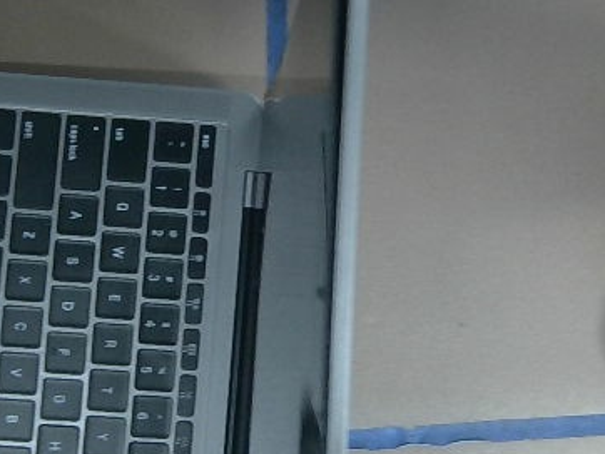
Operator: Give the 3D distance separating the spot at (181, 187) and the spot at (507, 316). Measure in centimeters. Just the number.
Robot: 16.2
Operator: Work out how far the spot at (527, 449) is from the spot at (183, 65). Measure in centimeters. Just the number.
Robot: 23.7
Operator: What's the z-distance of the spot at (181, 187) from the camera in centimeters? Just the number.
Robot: 34.0
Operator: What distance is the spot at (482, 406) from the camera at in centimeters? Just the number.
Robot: 36.4
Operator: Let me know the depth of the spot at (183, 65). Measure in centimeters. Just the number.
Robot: 34.7
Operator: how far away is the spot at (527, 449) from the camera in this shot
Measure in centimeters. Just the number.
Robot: 36.7
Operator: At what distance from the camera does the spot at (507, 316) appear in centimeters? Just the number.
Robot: 36.8
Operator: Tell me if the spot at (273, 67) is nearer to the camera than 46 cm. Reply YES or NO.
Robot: YES
